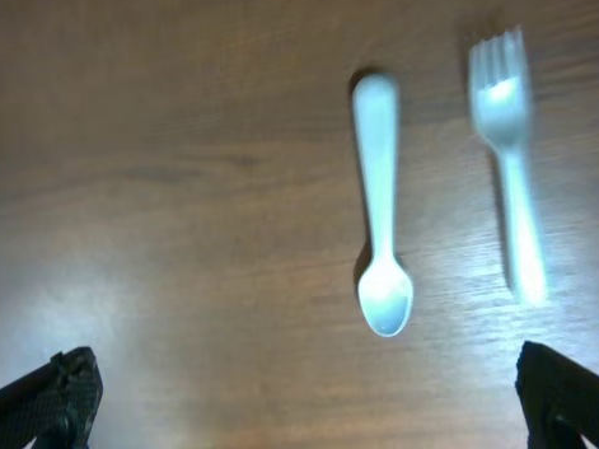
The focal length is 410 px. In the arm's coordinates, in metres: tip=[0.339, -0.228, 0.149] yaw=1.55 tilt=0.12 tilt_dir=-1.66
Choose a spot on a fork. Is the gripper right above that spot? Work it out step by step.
Fork: pixel (497, 62)
Where the gripper would land: (332, 166)
Gap right in the image ≈ 0.080 m
Gap up in the image ≈ 0.059 m
Image right, in the arm's axes = (cos(yaw), sin(yaw)) = (cos(1.55), sin(1.55)) = (0.021, 1.000)
Image up, in the arm's axes = (-sin(yaw), cos(yaw)) = (-1.000, 0.021)
Move = gap right × image right + gap up × image up = 0.080 × (0.021, 1.000) + 0.059 × (-1.000, 0.021) = (-0.057, 0.081) m
Goal = tip + move = (0.339, -0.228) + (-0.057, 0.081) = (0.282, -0.147) m
Length of the move = √((-0.057)² + 0.081²) = 0.099 m
Lined up (within 0.02 m)? 0.099 ≥ 0.02, so no
